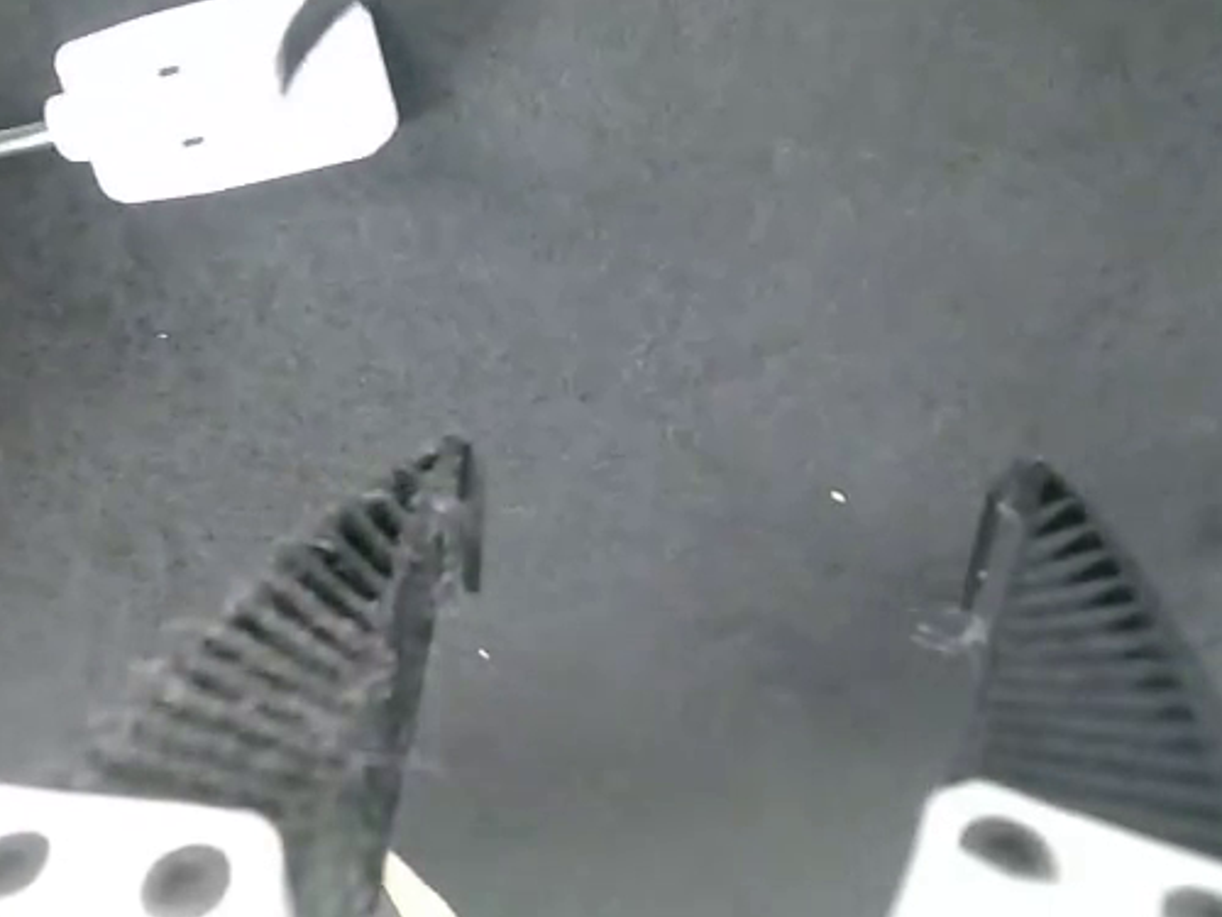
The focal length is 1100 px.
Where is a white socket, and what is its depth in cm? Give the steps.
Location: (223, 94)
Opposite edges: (53, 136), (383, 54)
Apparent size = √((383 - 53)² + (136 - 54)²) = 340 px
Real size ≈ 5.9 cm
Depth = focal length · real size / apparent size = 1100 · 5.9 / 340 = 19.1 cm
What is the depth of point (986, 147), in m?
0.199
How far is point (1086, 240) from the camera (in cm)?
20.4
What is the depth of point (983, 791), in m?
0.078
